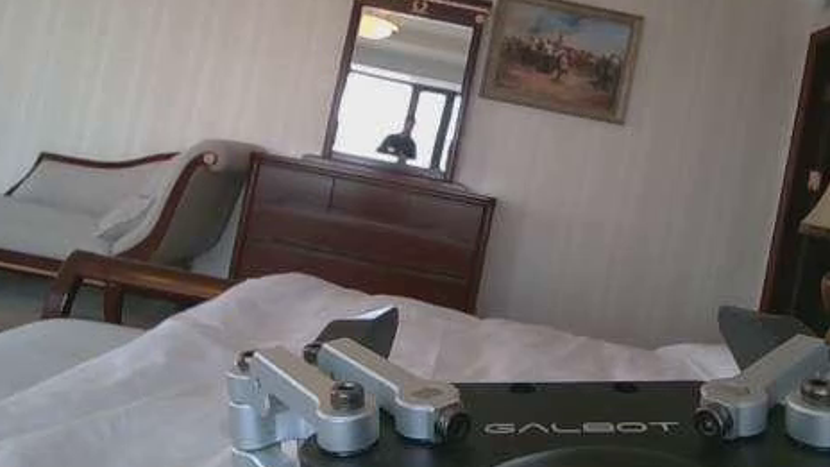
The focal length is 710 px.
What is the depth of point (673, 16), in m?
3.735
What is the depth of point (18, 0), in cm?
346.8
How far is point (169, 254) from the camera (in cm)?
296.4
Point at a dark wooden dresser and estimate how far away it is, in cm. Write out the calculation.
Position in the image: (365, 229)
Opposite edges: (241, 213), (485, 249)
Apparent size = sqrt((485 - 241)^2 + (249 - 213)^2) = 247 px
Actual size ≈ 109.8 cm
Distance = focal length * actual size / apparent size = 710 * 109.8 / 247 = 315.6 cm
